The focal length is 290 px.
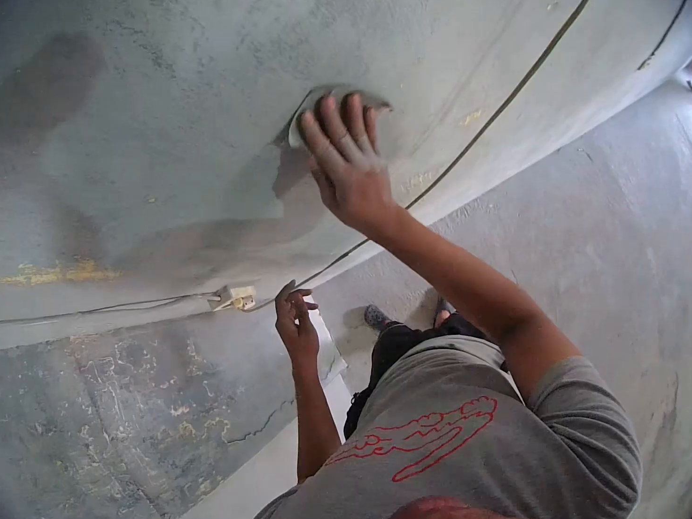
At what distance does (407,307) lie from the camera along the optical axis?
4.814 ft

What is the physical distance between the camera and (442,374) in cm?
38.4

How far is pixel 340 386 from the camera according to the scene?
4.435ft

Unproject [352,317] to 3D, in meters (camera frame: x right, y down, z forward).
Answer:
(0.034, 0.309, 1.521)

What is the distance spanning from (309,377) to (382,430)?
0.187 m

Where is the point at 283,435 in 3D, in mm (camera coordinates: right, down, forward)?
(-203, 590, 822)

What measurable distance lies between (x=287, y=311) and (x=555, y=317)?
4.596ft

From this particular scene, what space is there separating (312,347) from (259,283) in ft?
1.217

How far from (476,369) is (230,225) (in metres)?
0.431

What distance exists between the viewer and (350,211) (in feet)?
1.065

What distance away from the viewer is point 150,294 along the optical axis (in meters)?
0.467

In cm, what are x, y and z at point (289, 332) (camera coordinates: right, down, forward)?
(-9.6, 12.5, 47.4)

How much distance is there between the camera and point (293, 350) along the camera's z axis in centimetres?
47.6

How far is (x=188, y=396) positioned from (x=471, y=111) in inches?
35.68

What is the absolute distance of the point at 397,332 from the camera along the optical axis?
2.770 feet

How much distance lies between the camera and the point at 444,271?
1.143 feet

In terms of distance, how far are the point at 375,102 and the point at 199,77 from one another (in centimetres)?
18.7

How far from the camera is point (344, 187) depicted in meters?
0.302
